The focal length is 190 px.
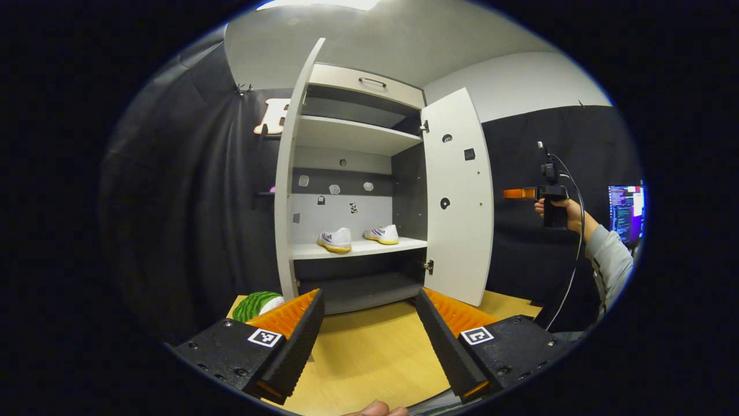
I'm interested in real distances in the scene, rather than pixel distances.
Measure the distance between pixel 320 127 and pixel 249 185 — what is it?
1.631 feet

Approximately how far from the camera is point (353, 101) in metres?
0.596

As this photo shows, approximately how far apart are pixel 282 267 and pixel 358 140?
611 millimetres

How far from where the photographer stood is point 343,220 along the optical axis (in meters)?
0.770

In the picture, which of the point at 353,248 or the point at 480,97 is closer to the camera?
the point at 353,248

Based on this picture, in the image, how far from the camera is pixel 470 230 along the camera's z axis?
0.448m

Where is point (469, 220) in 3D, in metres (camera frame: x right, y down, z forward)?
(0.276, 0.033, 0.456)

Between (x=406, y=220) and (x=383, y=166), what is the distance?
31.0 centimetres

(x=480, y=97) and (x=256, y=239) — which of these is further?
(x=480, y=97)

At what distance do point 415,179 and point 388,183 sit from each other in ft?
0.617

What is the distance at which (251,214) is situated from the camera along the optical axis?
74.7 cm

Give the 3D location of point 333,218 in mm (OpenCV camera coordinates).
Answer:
(-146, 39, 751)

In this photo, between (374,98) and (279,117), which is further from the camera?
(279,117)

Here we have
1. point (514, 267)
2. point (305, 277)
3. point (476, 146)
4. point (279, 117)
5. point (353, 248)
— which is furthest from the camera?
point (514, 267)

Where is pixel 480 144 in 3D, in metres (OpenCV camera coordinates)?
(0.304, -0.202, 0.411)

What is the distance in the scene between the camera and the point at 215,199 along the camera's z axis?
2.081ft

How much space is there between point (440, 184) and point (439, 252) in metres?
0.251

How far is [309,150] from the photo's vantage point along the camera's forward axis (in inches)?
27.46

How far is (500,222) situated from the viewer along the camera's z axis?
0.960 metres

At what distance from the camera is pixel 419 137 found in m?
0.635

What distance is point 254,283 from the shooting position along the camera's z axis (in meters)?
0.741

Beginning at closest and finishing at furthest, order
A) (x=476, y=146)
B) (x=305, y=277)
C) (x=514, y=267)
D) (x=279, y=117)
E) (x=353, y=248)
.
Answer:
(x=476, y=146), (x=353, y=248), (x=305, y=277), (x=279, y=117), (x=514, y=267)

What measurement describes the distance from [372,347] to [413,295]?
0.242m
